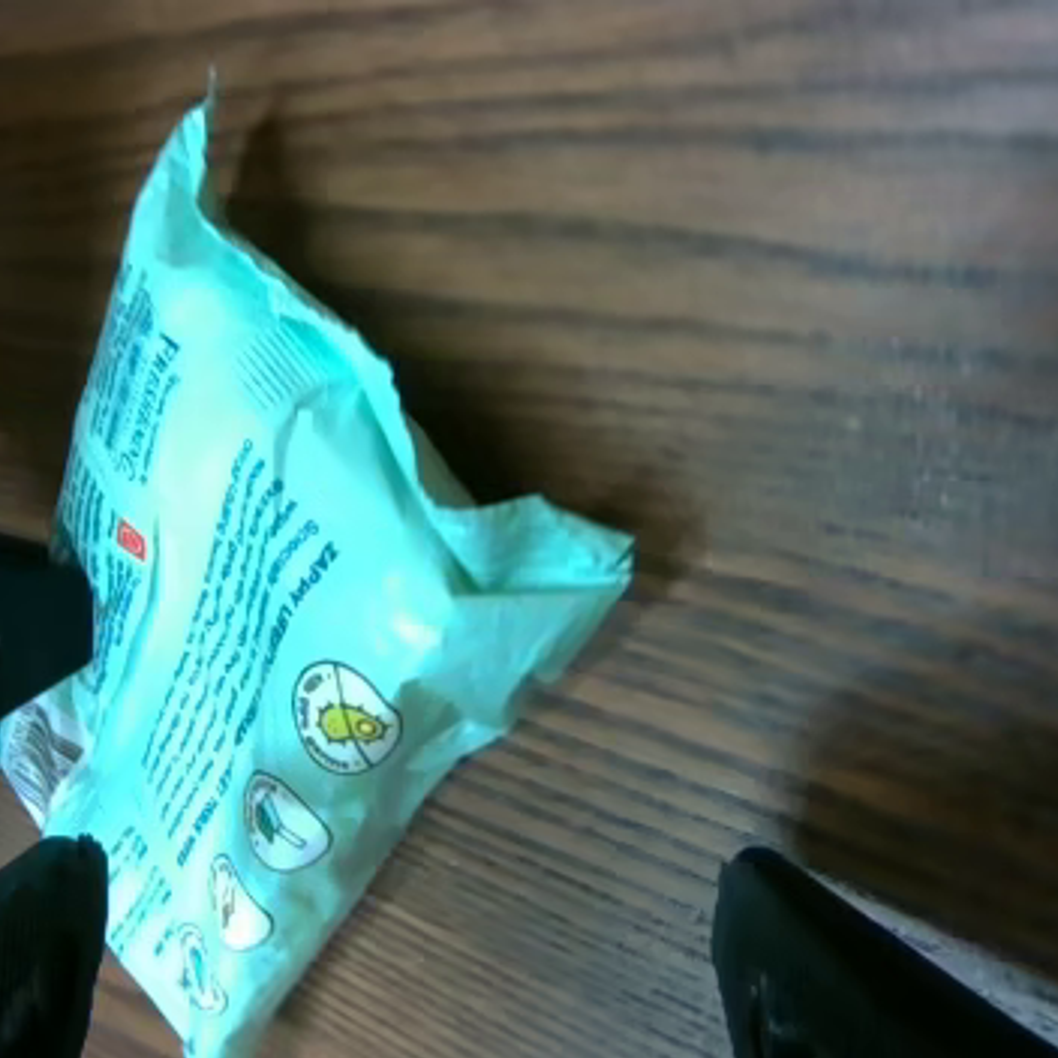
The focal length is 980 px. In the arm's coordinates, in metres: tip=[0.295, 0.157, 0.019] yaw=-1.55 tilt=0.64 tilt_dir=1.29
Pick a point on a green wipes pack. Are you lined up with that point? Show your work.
Green wipes pack: pixel (341, 611)
Spot straight below the gripper: (556, 776)
Offset right in the image ≈ -0.016 m
Offset up in the image ≈ 0.023 m
Image right, in the arm's axes = (cos(yaw), sin(yaw)) = (cos(-1.55), sin(-1.55)) = (0.021, -1.000)
Image up, in the arm's axes = (-sin(yaw), cos(yaw)) = (1.000, 0.021)
Move = offset right × image right + offset up × image up = -0.016 × (0.021, -1.000) + 0.023 × (1.000, 0.021) = (0.023, 0.016) m
Target = tip + move = (0.295, 0.157) + (0.023, 0.016) = (0.318, 0.173) m
Length of the move = √(0.023² + 0.016²) = 0.028 m
Lined up (within 0.02 m)? 0.028 ≥ 0.02, so no
